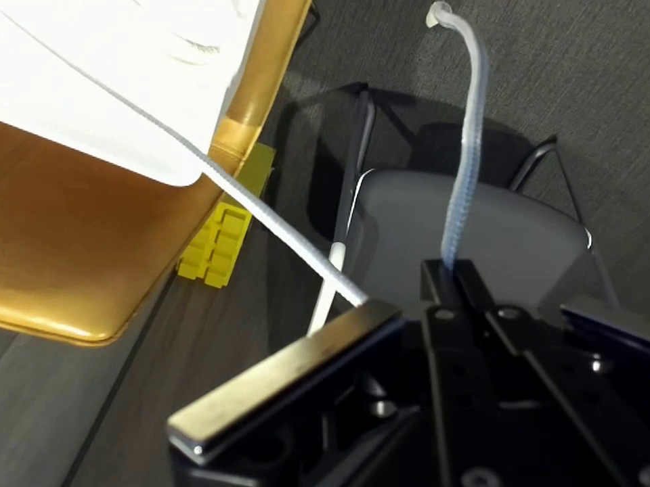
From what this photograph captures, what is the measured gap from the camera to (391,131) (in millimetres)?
1349

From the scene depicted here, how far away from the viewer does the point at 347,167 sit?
39.68 inches

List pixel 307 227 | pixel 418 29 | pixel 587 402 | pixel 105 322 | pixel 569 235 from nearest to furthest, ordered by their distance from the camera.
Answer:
1. pixel 587 402
2. pixel 105 322
3. pixel 569 235
4. pixel 418 29
5. pixel 307 227

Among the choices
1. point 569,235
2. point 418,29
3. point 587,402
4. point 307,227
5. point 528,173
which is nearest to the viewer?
point 587,402

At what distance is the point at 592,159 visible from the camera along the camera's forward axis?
1.34 metres

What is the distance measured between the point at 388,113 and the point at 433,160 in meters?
0.19

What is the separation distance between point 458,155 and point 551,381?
1.35 m

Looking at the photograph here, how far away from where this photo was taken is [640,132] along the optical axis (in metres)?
1.27

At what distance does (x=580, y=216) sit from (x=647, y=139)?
460 mm

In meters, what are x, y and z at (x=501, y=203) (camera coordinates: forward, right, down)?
(0.947, 0.345, -0.078)

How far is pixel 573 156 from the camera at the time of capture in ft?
4.41

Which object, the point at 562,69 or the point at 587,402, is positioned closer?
the point at 587,402

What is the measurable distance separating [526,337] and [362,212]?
87.5cm

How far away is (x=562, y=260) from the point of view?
39.60 inches

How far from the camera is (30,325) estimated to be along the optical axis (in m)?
0.44

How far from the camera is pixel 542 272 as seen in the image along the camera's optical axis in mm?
1036

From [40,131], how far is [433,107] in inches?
41.30

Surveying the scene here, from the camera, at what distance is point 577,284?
3.446 feet

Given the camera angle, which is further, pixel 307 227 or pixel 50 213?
pixel 307 227

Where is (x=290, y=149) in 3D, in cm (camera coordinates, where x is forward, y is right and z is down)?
(144.5, -9.7, -27.1)

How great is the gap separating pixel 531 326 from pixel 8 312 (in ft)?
1.47

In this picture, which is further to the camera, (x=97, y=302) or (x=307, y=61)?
(x=307, y=61)

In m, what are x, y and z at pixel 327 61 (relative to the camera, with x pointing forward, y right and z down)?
(1.251, 0.007, -0.457)
